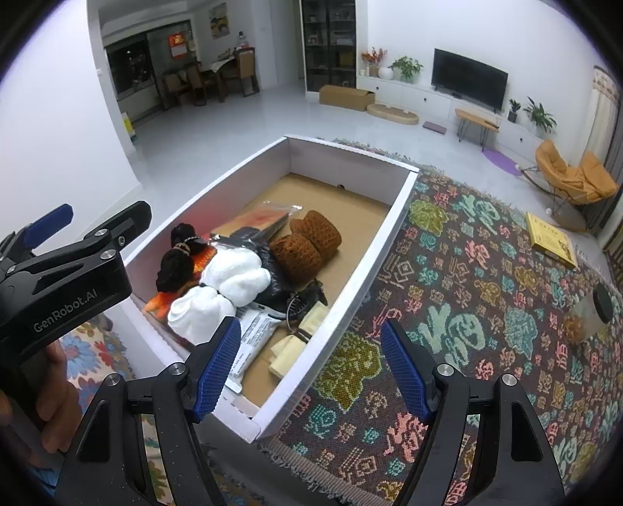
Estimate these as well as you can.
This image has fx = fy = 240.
Looking through the camera, the point at (x=185, y=125) is about 2.48 m away.
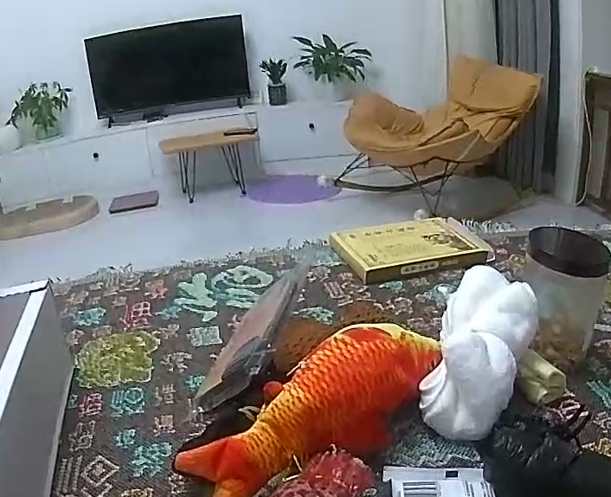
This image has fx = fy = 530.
Looking through the camera, the point at (x=298, y=179) is about 2.92 m away.
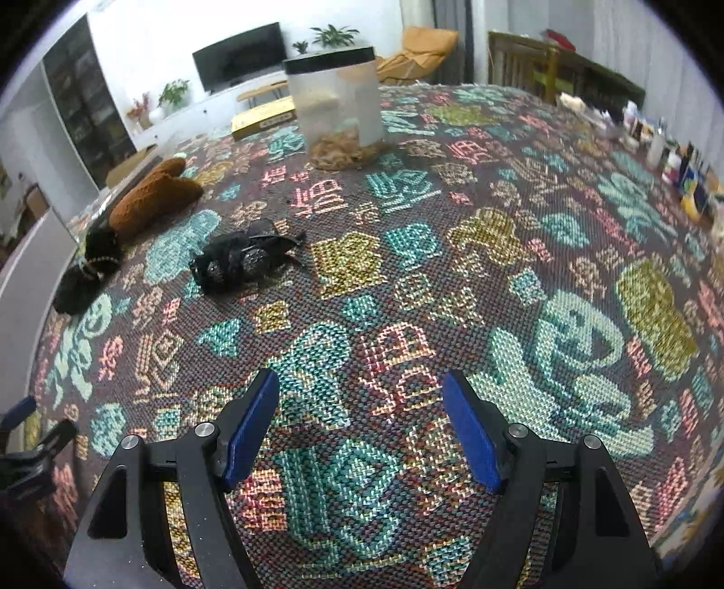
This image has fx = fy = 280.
Looking through the camera, the point at (x=279, y=128) is about 0.38 m away.
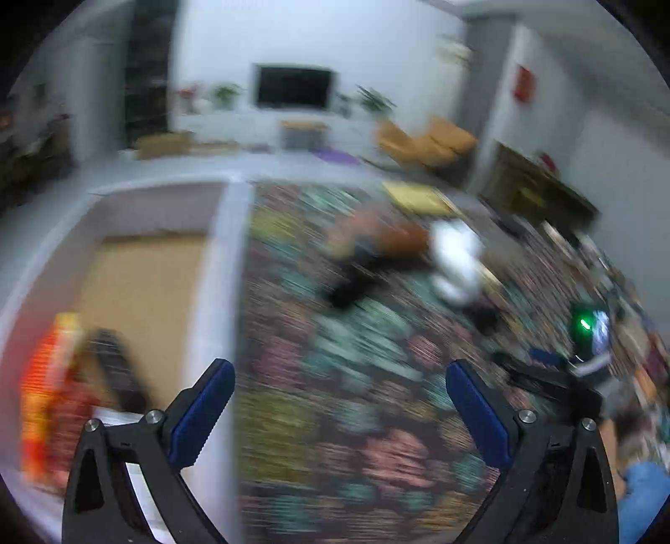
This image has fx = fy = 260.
Looking through the camera, the point at (x=186, y=186) is about 0.34 m away.
